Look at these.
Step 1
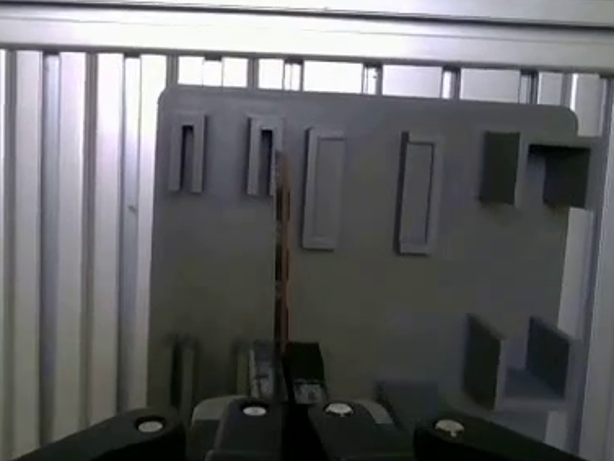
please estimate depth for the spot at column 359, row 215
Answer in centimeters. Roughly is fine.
32 cm
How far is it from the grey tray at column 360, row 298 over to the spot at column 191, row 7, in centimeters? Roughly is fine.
17 cm
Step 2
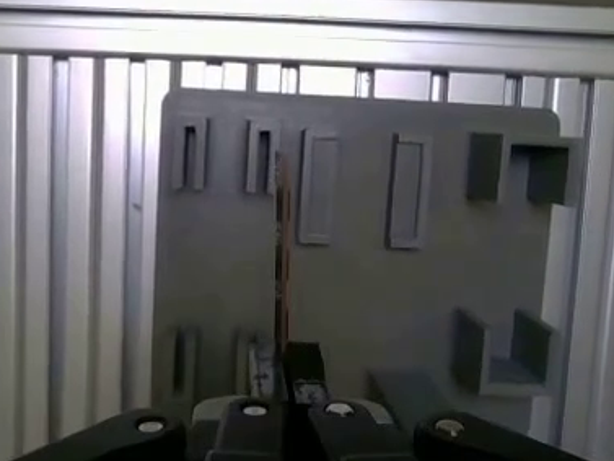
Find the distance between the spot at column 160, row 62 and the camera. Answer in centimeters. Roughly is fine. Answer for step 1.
31 cm
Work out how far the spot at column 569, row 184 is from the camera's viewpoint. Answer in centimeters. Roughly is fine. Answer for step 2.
32 cm
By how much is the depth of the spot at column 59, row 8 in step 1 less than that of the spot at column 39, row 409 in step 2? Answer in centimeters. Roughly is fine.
5 cm
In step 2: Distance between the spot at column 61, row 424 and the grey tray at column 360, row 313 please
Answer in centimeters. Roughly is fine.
17 cm
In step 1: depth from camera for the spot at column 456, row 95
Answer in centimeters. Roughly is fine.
33 cm
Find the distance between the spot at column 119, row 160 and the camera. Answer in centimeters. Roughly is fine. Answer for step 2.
33 cm
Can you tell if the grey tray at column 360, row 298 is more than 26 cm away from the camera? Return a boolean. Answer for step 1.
true
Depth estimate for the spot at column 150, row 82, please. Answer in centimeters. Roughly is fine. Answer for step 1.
31 cm
